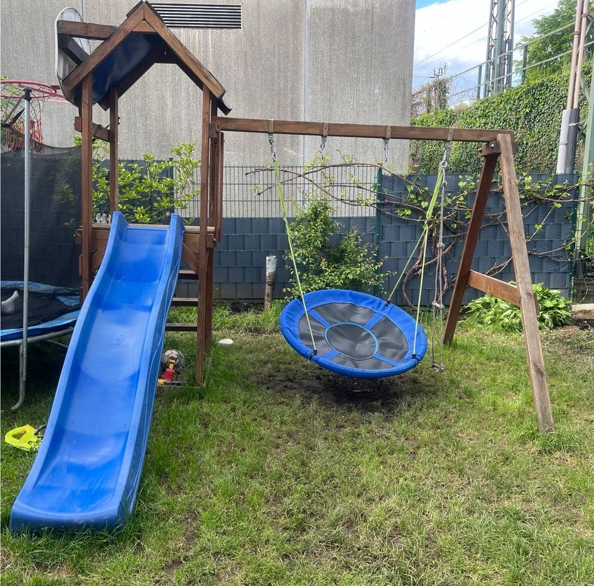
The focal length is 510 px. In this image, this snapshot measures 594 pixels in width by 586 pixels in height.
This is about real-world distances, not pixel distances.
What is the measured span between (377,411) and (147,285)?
1.78m

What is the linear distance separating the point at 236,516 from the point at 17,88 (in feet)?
14.4

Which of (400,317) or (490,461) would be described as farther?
(400,317)

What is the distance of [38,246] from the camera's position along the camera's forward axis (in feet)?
13.7

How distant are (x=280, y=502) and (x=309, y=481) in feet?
0.76

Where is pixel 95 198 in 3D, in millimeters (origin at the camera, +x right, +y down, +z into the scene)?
(-2236, -1048, 5633)

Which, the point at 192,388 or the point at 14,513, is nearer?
the point at 14,513

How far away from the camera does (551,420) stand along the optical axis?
123 inches

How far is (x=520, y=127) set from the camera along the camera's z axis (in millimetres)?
11703

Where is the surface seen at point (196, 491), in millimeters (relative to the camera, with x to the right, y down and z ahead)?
(-482, 950, 2432)

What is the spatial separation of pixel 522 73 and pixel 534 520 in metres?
20.8

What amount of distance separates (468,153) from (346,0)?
22.4ft

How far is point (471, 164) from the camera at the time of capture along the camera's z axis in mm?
13336

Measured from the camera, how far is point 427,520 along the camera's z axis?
7.43 feet

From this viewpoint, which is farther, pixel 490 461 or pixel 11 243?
pixel 11 243

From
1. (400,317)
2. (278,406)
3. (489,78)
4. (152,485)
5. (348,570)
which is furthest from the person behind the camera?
(489,78)

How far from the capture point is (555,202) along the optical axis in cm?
625

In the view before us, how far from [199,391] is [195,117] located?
5497mm

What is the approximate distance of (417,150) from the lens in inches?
547

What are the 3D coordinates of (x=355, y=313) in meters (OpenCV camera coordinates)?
(0.49, 0.17, 4.26)

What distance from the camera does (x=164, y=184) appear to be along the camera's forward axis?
588cm

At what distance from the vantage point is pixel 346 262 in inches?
235

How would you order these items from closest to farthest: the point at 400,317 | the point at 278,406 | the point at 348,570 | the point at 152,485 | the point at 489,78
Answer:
the point at 348,570
the point at 152,485
the point at 278,406
the point at 400,317
the point at 489,78
